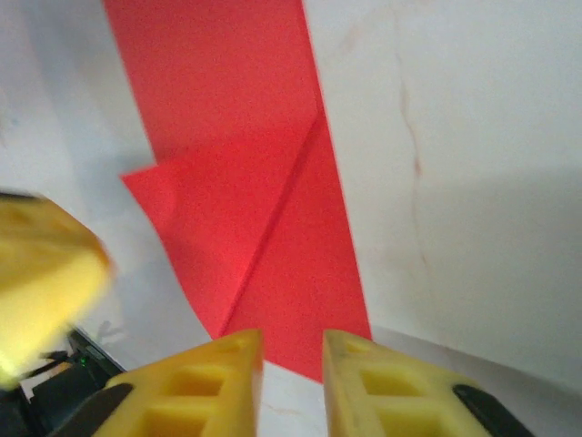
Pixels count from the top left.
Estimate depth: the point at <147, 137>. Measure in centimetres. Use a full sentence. The z-distance from the camera to the point at <147, 137> is 16.8 centimetres.
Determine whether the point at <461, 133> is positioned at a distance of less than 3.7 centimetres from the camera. No
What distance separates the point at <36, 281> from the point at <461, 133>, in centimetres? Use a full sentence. In the real scene, the point at <36, 281> and the point at <461, 133> are separated by 11.2 centimetres, point to point.
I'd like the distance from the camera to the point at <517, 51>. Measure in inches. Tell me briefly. The depth of the point at <517, 51> is 2.5 inches.
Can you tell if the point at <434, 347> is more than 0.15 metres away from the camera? No
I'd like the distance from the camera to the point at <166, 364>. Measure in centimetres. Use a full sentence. The camera is separated from the point at <166, 364> by 7.2 centimetres.
